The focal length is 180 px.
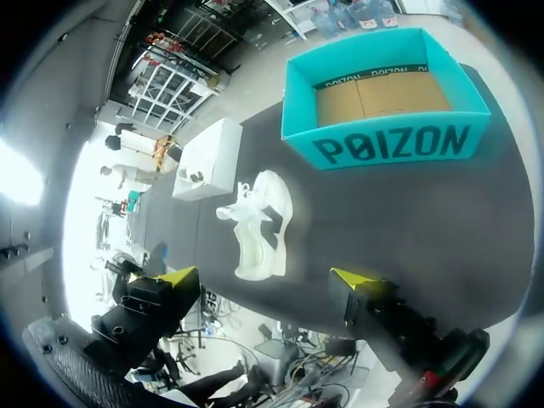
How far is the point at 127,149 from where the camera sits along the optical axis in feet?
11.073

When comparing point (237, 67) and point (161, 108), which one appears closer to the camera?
point (237, 67)

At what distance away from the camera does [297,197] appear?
1.505 ft

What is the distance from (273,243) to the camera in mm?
418

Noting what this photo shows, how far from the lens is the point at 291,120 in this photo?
34.6 centimetres

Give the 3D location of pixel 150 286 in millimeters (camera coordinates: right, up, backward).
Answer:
(-56, -39, -67)

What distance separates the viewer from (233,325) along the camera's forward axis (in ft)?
5.006

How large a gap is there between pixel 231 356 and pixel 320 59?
2409 millimetres

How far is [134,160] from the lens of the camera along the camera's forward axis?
3554mm

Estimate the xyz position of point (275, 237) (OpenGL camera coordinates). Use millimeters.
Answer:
(23, -78, -429)

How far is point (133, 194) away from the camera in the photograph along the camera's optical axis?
7.818 feet

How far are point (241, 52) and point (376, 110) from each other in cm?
417.2

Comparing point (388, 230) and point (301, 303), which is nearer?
point (388, 230)

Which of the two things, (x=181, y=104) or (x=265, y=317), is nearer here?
(x=265, y=317)

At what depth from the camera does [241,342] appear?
1.407m

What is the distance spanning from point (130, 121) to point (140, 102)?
0.623m

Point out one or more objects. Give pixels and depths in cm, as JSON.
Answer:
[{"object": "teal shoebox", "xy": [391, 144], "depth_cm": 25.1}]

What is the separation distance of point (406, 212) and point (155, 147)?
516.6 centimetres
